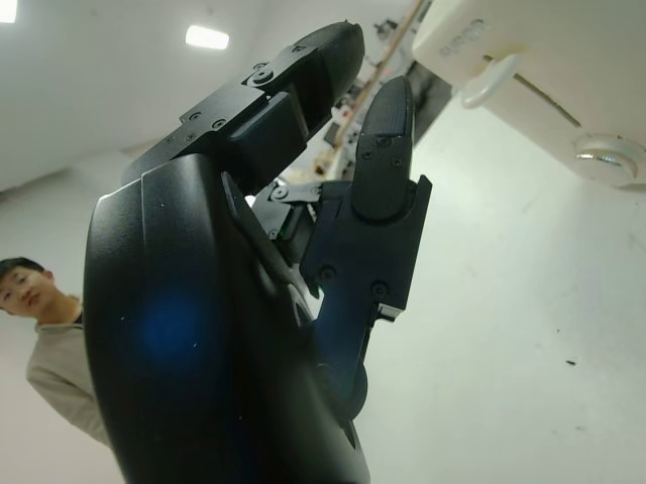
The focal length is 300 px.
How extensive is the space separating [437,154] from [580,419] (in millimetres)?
449

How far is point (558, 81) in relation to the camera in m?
0.14

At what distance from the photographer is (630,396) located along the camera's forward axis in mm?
135

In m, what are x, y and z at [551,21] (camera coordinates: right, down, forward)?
(0.092, -0.083, 0.114)

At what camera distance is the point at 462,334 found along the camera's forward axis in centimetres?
25.6

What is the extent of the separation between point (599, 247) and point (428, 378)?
165 millimetres

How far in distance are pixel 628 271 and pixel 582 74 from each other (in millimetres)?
115

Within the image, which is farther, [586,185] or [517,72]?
[586,185]

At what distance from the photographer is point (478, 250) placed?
29.3 cm

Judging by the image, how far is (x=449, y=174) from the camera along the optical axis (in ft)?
1.44

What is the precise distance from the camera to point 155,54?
2.88 metres

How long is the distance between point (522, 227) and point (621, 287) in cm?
9.9

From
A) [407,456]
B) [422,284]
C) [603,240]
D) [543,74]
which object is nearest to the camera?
[543,74]

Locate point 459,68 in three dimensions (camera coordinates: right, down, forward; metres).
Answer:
(0.080, -0.092, 0.165)

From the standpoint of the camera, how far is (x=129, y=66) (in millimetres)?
2747

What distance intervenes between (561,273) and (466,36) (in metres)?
0.17

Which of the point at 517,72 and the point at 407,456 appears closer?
the point at 517,72

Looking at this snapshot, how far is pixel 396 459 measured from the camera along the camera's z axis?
25.4 cm

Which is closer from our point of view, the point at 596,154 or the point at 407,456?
the point at 596,154

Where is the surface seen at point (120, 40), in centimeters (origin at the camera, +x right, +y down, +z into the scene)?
(-166.4, -165.5, 253.5)

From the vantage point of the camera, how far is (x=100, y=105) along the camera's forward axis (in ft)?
9.10

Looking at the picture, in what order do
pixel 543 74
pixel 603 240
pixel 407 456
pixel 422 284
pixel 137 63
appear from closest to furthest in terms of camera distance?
pixel 543 74 < pixel 603 240 < pixel 407 456 < pixel 422 284 < pixel 137 63

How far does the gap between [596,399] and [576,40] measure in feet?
0.56
